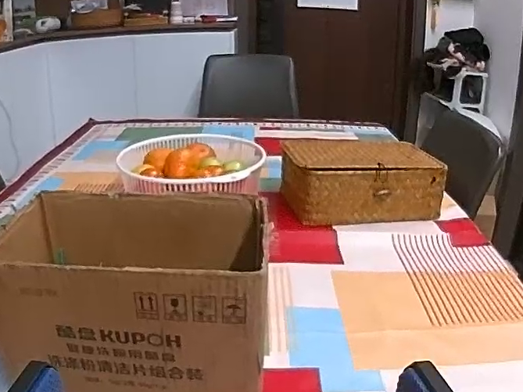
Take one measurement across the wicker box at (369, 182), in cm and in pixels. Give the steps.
True span ~ 26.9 cm
Edges: (281, 182), (444, 182)
Apparent span = 444 - 281 = 163 px
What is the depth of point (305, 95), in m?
2.580
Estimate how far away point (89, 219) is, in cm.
47.2
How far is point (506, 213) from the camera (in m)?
1.972
